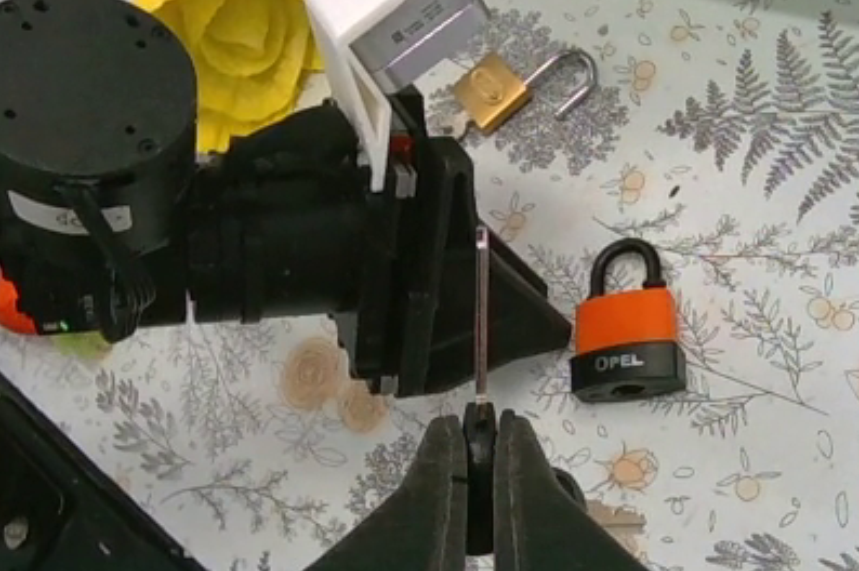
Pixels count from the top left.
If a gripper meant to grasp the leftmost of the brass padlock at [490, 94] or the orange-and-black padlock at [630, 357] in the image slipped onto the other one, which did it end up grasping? The orange-and-black padlock
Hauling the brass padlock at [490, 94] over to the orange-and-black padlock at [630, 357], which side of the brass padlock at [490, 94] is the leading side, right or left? Right
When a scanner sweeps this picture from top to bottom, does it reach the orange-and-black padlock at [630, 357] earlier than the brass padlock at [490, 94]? No
